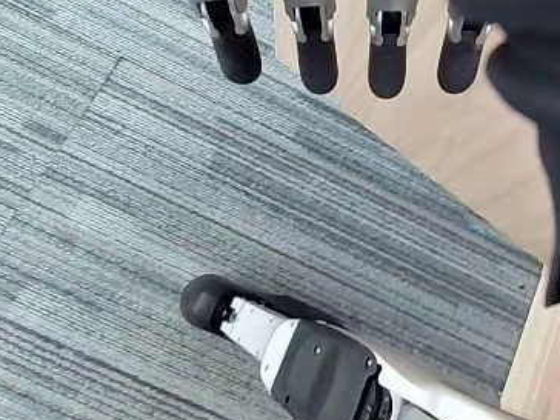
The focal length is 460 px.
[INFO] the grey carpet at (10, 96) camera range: 0.589 m.
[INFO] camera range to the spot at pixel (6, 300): 0.552 m.
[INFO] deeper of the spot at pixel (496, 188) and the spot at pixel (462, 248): The spot at pixel (462, 248).
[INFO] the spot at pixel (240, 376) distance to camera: 0.538 m.
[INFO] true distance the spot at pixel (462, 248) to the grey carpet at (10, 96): 0.552 m.
